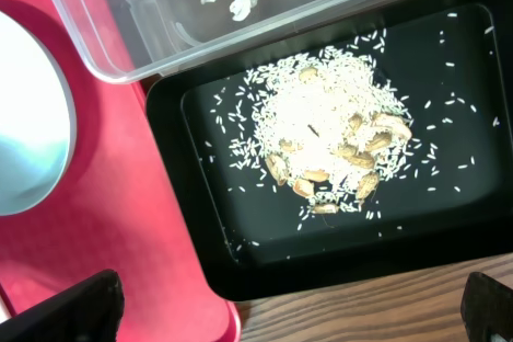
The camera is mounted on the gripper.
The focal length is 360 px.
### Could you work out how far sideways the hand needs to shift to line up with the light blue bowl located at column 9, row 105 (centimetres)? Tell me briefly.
It's 25.3cm left.

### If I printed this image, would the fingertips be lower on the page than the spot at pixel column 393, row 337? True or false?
False.

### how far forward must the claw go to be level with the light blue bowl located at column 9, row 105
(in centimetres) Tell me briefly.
23.0cm or so.

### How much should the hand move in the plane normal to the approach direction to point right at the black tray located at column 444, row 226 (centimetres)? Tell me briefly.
Move the gripper 12.3cm right and 9.9cm down.

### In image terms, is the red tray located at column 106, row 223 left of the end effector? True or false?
True

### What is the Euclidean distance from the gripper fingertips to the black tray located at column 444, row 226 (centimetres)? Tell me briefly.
approx 23.1cm

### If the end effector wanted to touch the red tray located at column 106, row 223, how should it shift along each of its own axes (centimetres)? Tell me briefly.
It's 17.5cm left, 12.1cm down and 20.2cm forward.

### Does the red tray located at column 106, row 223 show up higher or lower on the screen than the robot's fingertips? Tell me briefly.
The red tray located at column 106, row 223 is higher in the picture.

